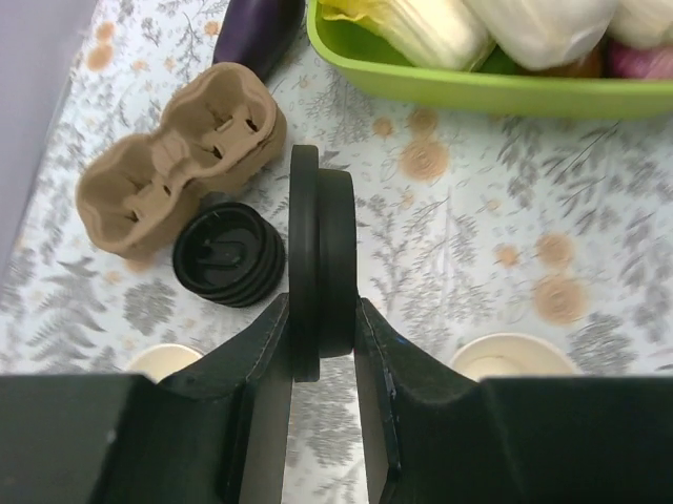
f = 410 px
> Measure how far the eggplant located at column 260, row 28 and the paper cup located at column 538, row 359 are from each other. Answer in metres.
0.388 metres.
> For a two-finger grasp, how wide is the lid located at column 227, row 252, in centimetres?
9.6 centimetres.
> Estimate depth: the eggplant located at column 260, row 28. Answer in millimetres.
412 millimetres.
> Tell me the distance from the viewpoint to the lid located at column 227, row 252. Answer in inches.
14.3 inches.
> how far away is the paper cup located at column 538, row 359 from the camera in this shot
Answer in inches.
10.1 inches.
